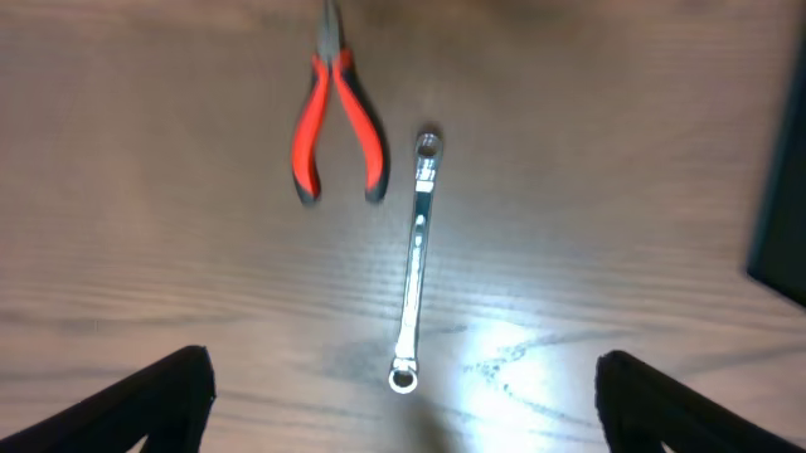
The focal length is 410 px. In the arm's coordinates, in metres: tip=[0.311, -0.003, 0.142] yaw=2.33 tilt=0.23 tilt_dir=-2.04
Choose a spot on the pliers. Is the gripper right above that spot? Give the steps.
Pliers: at (334, 67)
Spot straight below the gripper: (424, 224)
Error right in the image ≈ -0.050 m
Error up in the image ≈ 0.086 m
Image right, in the arm's axes = (cos(yaw), sin(yaw)) = (cos(2.33), sin(2.33)) = (-0.688, 0.725)
Image up, in the arm's axes = (-sin(yaw), cos(yaw)) = (-0.725, -0.688)
Move = error right × image right + error up × image up = -0.050 × (-0.688, 0.725) + 0.086 × (-0.725, -0.688) = (-0.028, -0.095) m
Goal = tip + move = (0.311, -0.003) + (-0.028, -0.095) = (0.283, -0.098) m
Length of the move = √((-0.028)² + (-0.095)²) = 0.099 m
Lined up (within 0.02 m)? 0.099 ≥ 0.02, so no
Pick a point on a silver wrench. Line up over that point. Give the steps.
Silver wrench: at (430, 142)
Spot straight below the gripper: (424, 224)
Error right in the image ≈ 0.002 m
Error up in the image ≈ 0.047 m
Image right, in the arm's axes = (cos(yaw), sin(yaw)) = (cos(2.33), sin(2.33)) = (-0.688, 0.725)
Image up, in the arm's axes = (-sin(yaw), cos(yaw)) = (-0.725, -0.688)
Move = error right × image right + error up × image up = 0.002 × (-0.688, 0.725) + 0.047 × (-0.725, -0.688) = (-0.035, -0.031) m
Goal = tip + move = (0.311, -0.003) + (-0.035, -0.031) = (0.276, -0.034) m
Length of the move = √((-0.035)² + (-0.031)²) = 0.047 m
Already lined up (within 0.02 m)? 0.047 ≥ 0.02, so no
